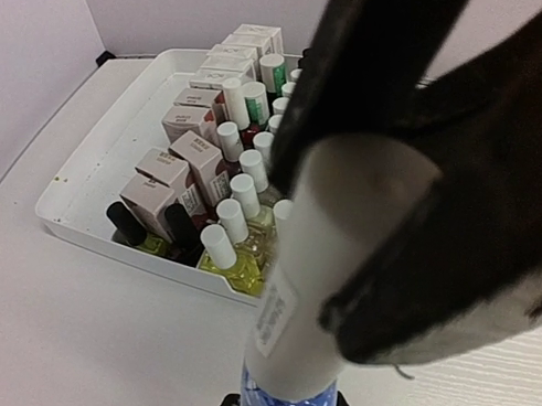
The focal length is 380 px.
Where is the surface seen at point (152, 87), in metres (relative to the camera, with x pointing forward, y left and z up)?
(0.438, 0.147, 0.143)

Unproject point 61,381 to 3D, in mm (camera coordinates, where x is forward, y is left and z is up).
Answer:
(241, 166, -138)

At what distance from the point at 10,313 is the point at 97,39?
1.504 feet

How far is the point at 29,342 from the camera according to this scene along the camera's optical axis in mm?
264

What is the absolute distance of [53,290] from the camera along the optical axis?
0.960ft

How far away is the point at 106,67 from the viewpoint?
51.8 centimetres

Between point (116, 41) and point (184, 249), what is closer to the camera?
point (184, 249)

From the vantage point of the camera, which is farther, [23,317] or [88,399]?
[23,317]

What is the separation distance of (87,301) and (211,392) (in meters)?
0.133

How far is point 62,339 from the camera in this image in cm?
26.4

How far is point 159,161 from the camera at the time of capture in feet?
0.872

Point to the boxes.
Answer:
(203, 159)

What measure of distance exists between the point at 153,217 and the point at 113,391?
0.436 ft

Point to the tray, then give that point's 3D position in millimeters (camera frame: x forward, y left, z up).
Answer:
(82, 192), at (356, 195, 12)

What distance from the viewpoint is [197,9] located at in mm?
460

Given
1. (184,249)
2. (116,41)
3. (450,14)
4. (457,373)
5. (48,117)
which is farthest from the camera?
(116,41)

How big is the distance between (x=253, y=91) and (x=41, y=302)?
0.265 m

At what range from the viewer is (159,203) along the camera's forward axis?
24.4cm

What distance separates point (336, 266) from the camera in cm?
3.6

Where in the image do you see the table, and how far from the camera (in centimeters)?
(523,395), 19.5 centimeters
